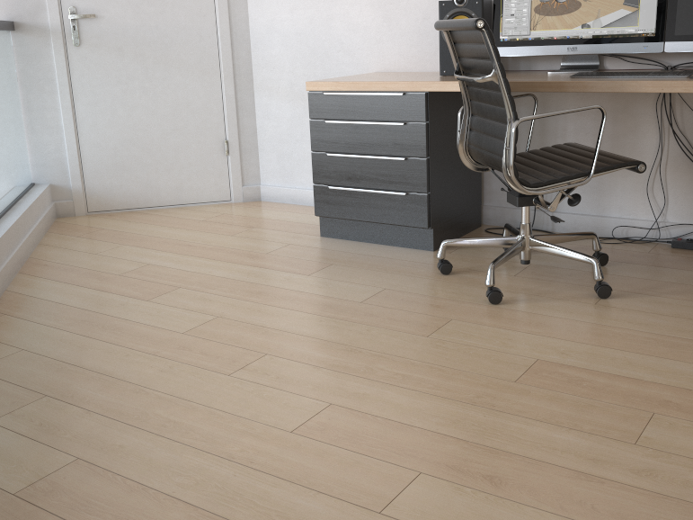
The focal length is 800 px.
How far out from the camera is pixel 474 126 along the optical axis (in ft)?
10.2

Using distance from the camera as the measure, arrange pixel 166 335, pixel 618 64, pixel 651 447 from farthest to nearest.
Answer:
pixel 618 64
pixel 166 335
pixel 651 447

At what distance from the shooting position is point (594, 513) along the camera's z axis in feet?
5.42

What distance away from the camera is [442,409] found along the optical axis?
2.11m

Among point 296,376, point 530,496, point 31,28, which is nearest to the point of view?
point 530,496

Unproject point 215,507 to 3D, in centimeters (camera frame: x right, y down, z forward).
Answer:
(-28, 53, 173)

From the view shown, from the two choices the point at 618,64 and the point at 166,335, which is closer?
the point at 166,335

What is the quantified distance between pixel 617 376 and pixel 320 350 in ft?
2.91

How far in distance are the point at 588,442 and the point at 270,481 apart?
76cm

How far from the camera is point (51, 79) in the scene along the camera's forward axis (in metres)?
4.37

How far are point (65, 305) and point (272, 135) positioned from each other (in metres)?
1.90

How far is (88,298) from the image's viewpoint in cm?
314

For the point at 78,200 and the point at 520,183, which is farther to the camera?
the point at 78,200

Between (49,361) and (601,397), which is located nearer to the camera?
(601,397)

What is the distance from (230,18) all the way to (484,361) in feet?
9.40

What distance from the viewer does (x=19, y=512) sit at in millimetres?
1743

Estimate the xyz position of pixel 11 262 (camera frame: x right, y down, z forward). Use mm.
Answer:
(-1443, 9, 3419)

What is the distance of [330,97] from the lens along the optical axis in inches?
142

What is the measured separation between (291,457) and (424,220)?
176cm

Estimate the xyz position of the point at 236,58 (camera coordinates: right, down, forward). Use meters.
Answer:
(-0.63, -1.16, 4.53)

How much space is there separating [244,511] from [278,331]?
1.04m

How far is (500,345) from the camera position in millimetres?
2509

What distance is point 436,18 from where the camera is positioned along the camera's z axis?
12.6ft
